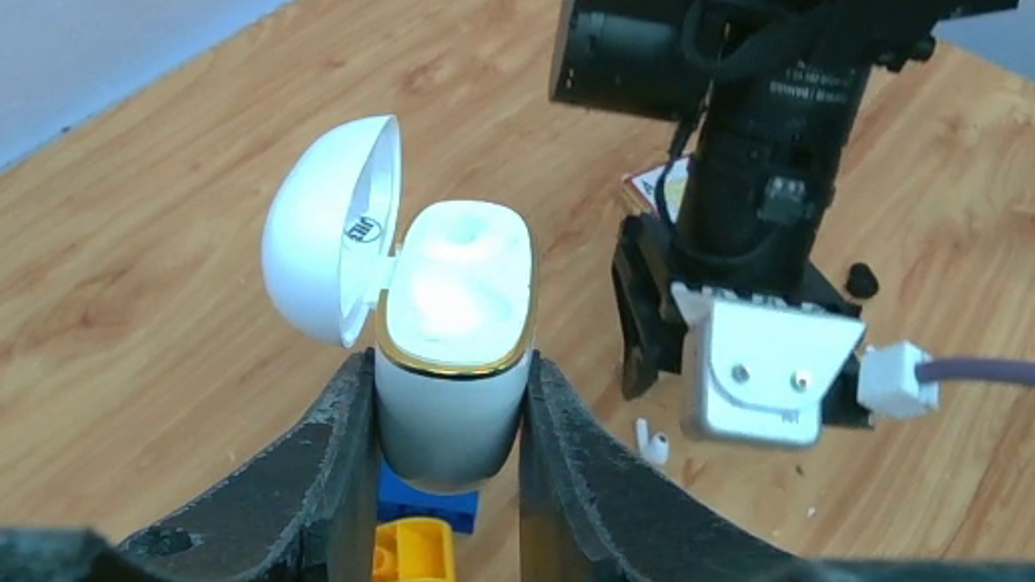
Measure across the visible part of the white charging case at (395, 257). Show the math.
Physical span ≈ 5.0 cm
Edges: (313, 144), (516, 426)
Span in pixels = √((516 - 313)² + (426 - 144)²) = 347 px
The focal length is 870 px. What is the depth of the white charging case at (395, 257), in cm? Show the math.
Depth = focal length × physical span / span in pixels = 870 × 5.0 / 347 = 12.5 cm
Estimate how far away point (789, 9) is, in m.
0.29
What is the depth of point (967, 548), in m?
0.49
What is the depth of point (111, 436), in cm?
50.9
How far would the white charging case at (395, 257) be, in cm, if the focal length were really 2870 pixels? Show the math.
Depth = focal length × physical span / span in pixels = 2870 × 5.0 / 347 = 41.4 cm
